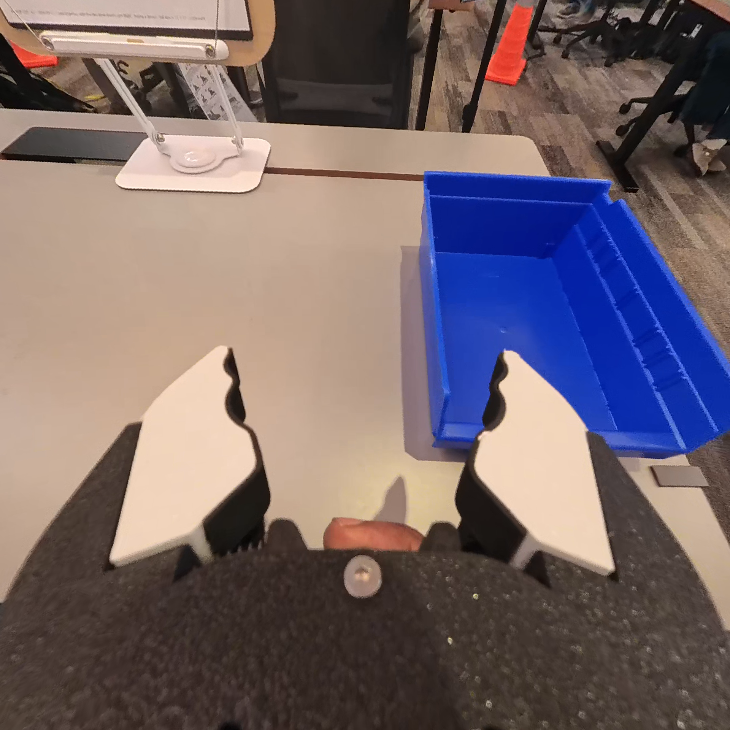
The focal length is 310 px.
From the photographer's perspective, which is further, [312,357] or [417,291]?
[417,291]

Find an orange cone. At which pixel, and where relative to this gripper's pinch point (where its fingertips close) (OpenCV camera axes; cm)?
(509,51), offset (115.4, -249.2, 230.0)

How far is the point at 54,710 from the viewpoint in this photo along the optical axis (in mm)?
39

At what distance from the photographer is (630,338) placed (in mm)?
300

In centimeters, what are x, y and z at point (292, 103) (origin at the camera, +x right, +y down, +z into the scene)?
(-25.7, -93.3, 109.3)

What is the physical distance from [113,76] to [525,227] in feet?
1.98

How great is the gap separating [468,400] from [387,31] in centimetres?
118.9

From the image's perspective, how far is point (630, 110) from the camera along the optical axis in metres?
2.39

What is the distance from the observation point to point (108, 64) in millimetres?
417

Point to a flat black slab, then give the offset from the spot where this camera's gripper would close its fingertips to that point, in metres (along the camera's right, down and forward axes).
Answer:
(71, 144), offset (-0.519, -0.380, 0.397)

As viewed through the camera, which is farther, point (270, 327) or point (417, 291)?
point (417, 291)

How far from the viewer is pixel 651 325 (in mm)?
280

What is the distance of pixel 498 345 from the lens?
13.87 inches

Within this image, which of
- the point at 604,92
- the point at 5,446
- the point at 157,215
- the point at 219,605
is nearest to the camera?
the point at 219,605

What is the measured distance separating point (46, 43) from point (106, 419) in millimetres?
454

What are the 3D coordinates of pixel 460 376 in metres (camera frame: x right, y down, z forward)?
(0.103, 0.013, 0.330)

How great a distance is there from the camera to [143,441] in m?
0.08

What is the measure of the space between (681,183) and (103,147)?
285.1 cm

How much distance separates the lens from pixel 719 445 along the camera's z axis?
1066 millimetres
